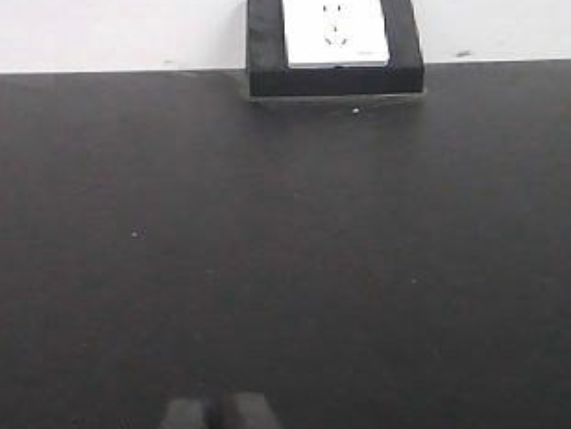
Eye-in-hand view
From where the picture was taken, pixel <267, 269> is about 501 mm away.
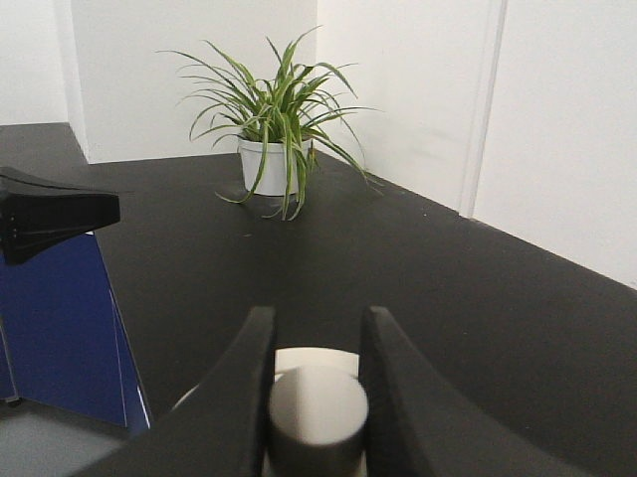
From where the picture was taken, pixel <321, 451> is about 87 mm away.
